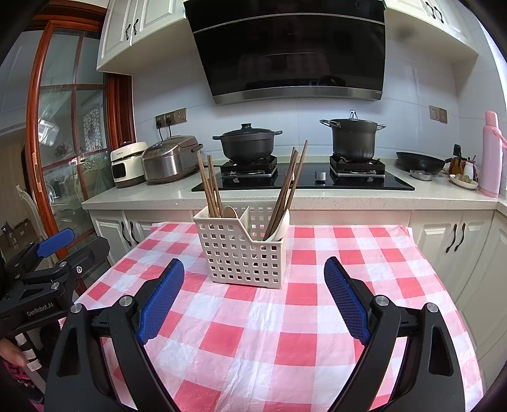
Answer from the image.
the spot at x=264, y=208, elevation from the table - 132mm
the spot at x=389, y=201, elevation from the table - 83mm
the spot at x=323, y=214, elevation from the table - 36mm
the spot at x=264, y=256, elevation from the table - 76mm
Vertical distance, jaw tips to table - 188mm
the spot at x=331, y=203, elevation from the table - 77mm
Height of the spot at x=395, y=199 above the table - 89mm
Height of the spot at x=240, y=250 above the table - 88mm
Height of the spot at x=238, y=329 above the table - 0mm
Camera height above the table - 270mm
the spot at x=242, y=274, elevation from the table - 34mm
